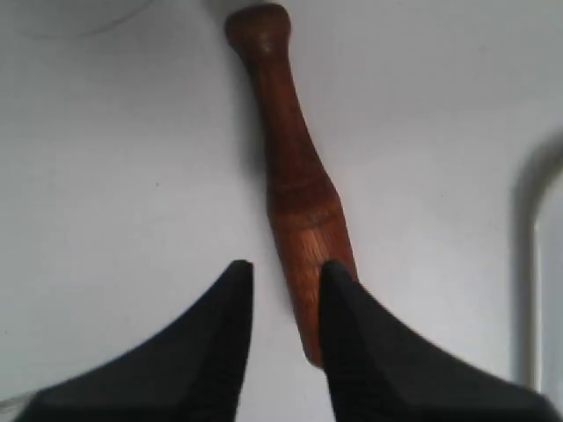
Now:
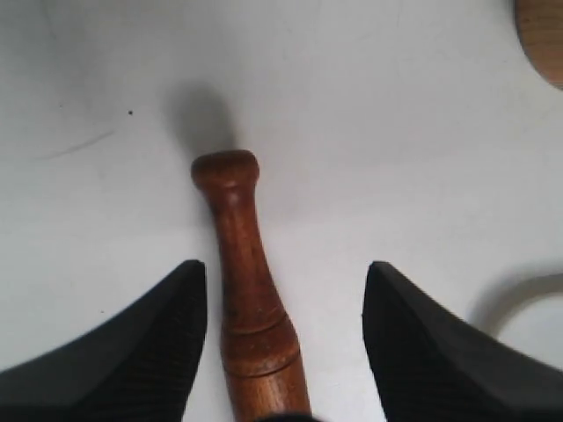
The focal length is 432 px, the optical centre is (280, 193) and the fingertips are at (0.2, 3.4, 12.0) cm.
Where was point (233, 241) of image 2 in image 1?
[270, 99]
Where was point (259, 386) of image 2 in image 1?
[305, 238]
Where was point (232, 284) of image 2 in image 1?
[273, 143]
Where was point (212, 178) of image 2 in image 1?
[245, 31]
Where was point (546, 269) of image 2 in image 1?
out of view
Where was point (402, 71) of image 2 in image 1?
out of view
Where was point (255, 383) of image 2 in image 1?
[301, 236]
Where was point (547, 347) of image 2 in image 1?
out of view
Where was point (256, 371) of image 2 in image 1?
[301, 224]
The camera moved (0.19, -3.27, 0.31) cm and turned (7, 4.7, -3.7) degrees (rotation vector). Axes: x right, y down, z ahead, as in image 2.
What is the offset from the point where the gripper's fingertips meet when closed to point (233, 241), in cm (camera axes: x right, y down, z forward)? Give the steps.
Match in image 1: (270, 99)
Lens distortion: small
Without the rotation = (270, 99) rotated by (-7, -4.7, 3.7) degrees = (239, 151)
Parallax in y = 151 - 241 = -90 px
Pixels from centre = 151 - 193 = -42 px
Depth = (focal length * move down - pixels from centre * move ahead) / parallax = (432 * (-3.27) - (-42) * 0.31) / (-90) = (-1412.64 - (-13.02)) / (-90) = -1399.62 / (-90) = 15.6 cm
Right of the camera = (x - centre x) * depth / focal length = (233 - 280) * 15.6 / 432 = -1.7 cm
Down from the camera = (y - centre y) * depth / focal length = (241 - 193) * 15.6 / 432 = 1.7 cm
Offset = (right, down, depth) - fingertips = (-1.7, 1.7, 15.6) - (0.2, 3.4, 12.0) = (-1.9, -1.7, 3.6) cm
Is that point where the fingertips would close? no
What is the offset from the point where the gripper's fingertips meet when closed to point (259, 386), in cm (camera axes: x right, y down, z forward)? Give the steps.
Match in image 1: (305, 238)
Lens distortion: small
Without the rotation = (305, 238) rotated by (-7, -4.7, 3.7) degrees = (265, 293)
Parallax in y = 293 - 386 = -93 px
Pixels from centre = 293 - 193 = 100 px
Depth = (focal length * move down - pixels from centre * move ahead) / parallax = (432 * (-3.27) - 100 * 0.31) / (-93) = (-1412.64 - 31) / (-93) = -1443.64 / (-93) = 15.5 cm
Right of the camera = (x - centre x) * depth / focal length = (259 - 280) * 15.5 / 432 = -0.8 cm
Down from the camera = (y - centre y) * depth / focal length = (386 - 193) * 15.5 / 432 = 6.9 cm
Offset = (right, down, depth) - fingertips = (-0.8, 6.9, 15.5) - (0.2, 3.4, 12.0) = (-1.0, 3.5, 3.5) cm
Is that point where the fingertips would close? no
